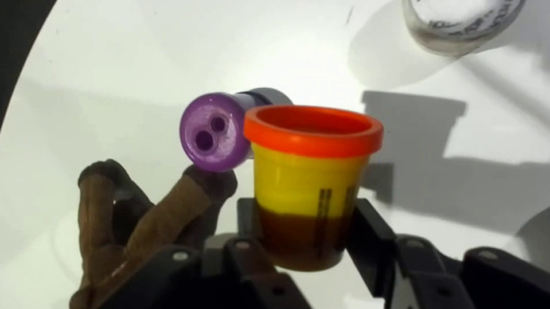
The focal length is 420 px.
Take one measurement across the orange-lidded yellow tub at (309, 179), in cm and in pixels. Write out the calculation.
Real size ≈ 6.3 cm
Edges: (313, 106), (313, 270)
Apparent size = 270 - 106 = 164 px
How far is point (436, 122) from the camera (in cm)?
23.9
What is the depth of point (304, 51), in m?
0.263
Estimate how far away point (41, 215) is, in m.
0.389
